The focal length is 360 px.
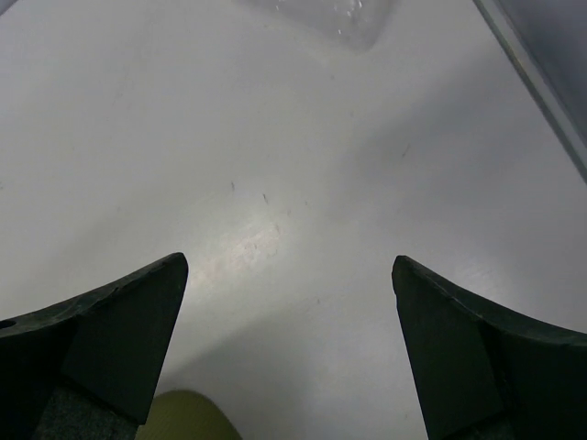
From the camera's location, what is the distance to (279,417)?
0.40 meters

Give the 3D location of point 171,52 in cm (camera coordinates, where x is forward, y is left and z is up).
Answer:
(36.7, 13.3, 16.9)

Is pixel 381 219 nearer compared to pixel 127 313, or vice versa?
pixel 127 313

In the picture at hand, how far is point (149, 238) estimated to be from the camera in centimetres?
39.4

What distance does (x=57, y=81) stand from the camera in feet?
1.27

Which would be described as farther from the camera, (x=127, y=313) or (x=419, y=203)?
(x=419, y=203)

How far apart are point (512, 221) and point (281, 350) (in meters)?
0.27

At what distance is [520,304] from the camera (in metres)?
0.35

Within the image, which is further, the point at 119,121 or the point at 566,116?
the point at 119,121

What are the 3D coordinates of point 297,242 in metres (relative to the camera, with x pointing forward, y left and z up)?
(0.374, 0.004, -0.026)

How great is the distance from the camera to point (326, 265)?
37.3 cm

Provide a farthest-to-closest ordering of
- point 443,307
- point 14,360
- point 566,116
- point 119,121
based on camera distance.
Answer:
point 119,121 > point 566,116 > point 443,307 > point 14,360

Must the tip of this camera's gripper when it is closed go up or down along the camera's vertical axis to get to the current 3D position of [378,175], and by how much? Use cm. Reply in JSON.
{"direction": "up", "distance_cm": 6.0}

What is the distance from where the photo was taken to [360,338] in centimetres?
37.8

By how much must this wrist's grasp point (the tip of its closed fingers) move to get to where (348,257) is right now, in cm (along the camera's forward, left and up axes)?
(22.0, -5.4, -2.2)

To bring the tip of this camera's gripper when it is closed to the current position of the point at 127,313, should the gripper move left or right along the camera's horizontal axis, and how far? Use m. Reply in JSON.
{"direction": "left", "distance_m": 0.044}

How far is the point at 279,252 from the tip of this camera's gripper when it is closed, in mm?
230

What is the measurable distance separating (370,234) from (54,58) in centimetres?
38.5

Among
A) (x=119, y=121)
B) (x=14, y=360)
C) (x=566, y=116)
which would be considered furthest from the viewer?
(x=119, y=121)

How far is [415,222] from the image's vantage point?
357mm

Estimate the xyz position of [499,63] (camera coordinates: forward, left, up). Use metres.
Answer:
(0.331, -0.184, 0.143)

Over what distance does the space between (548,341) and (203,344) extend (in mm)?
390

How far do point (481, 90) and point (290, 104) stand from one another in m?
0.18

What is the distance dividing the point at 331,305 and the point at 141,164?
0.25 m

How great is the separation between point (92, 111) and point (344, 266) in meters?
0.32

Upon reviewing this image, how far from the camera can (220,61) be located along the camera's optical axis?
362mm

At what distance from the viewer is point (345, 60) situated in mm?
347
